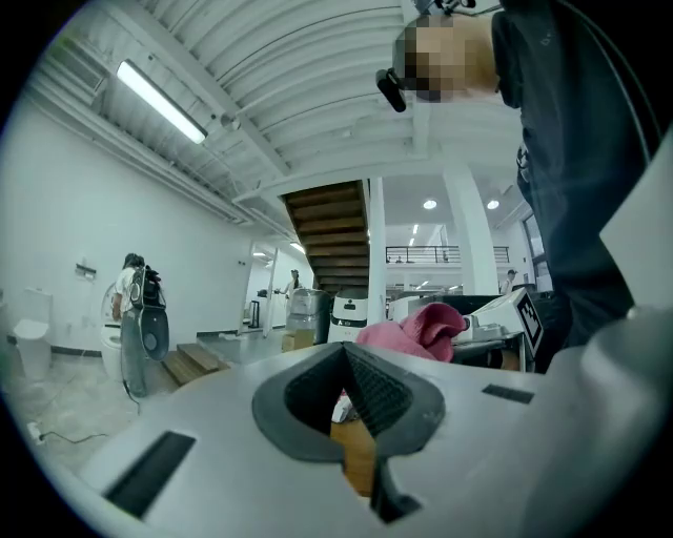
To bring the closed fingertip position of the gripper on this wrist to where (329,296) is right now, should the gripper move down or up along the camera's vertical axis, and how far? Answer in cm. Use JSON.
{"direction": "down", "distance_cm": 51.7}

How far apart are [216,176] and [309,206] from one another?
1701mm

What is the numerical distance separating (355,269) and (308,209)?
152.2cm

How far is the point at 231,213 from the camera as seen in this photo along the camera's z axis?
101.86 inches

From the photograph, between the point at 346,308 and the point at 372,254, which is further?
the point at 346,308

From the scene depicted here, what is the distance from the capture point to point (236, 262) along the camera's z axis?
3062 mm

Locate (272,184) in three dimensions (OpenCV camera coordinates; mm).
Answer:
(-995, -1186, 2053)

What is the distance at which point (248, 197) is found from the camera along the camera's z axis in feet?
7.411

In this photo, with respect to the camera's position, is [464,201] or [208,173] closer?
[464,201]

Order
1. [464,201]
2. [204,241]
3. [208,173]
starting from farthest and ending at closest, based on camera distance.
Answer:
[204,241], [208,173], [464,201]

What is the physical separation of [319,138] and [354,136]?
42.9 cm

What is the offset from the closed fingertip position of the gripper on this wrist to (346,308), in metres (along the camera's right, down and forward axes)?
(0.066, 0.574, 2.171)

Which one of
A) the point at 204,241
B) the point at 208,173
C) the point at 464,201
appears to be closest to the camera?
the point at 464,201

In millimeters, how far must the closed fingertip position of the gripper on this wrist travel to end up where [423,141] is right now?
2013

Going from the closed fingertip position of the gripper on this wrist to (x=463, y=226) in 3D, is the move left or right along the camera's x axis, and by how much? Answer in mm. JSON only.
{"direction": "right", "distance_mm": 1140}

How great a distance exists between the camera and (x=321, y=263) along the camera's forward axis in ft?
10.985

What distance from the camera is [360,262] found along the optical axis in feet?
10.170

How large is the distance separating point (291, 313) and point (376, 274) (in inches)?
67.42

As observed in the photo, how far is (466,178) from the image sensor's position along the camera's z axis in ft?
4.146

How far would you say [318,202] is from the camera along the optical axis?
2.538 meters

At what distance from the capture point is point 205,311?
2.320 m

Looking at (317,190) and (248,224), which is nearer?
(317,190)

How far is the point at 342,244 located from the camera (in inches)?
117.97

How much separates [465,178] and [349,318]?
88.42 inches

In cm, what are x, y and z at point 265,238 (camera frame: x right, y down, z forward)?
(-194.2, -71.5, 380.1)

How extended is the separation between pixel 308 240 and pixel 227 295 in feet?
6.720

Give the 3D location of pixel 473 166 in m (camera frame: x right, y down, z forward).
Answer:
(1.568, -1.182, 1.370)
